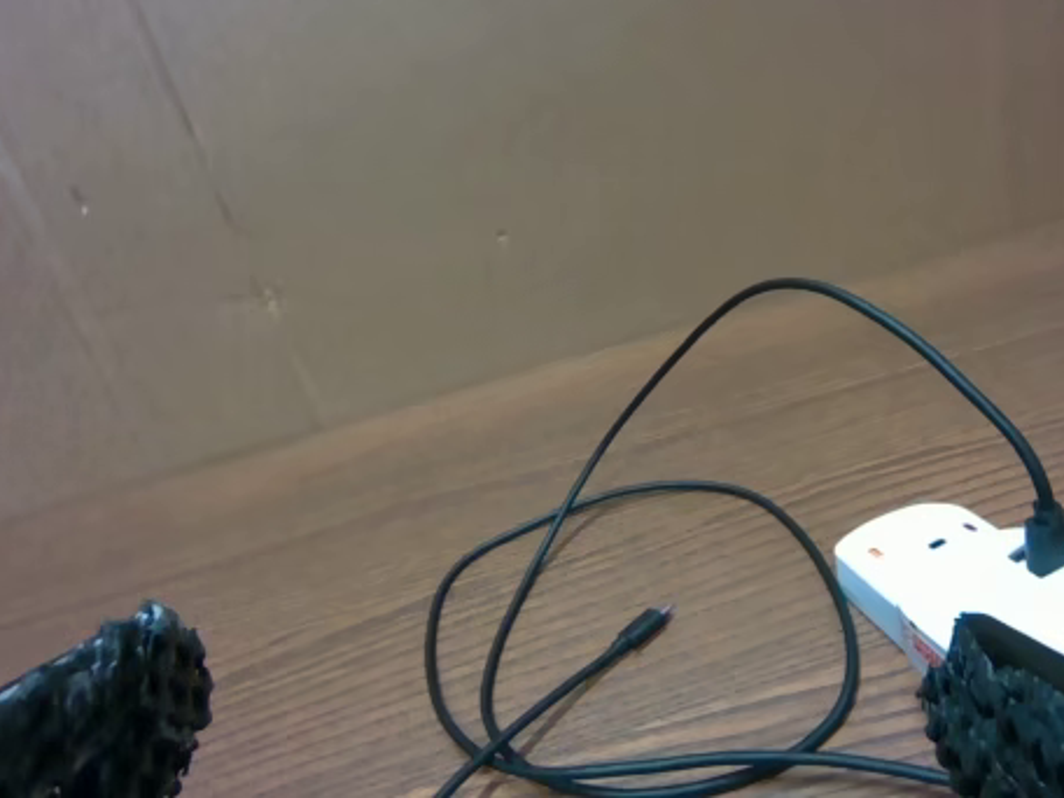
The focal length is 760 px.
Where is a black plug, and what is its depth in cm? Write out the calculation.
Position in the image: (1048, 526)
Opposite edges: (1047, 502), (1047, 572)
Size in the image = 572 − 502 = 70 px
Actual size ≈ 2.4 cm
Distance from the camera = focal length × actual size ÷ size in the image = 760 × 2.4 ÷ 70 = 26.1 cm
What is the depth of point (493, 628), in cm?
37.8
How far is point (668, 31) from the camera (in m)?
0.550
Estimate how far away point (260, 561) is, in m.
0.492
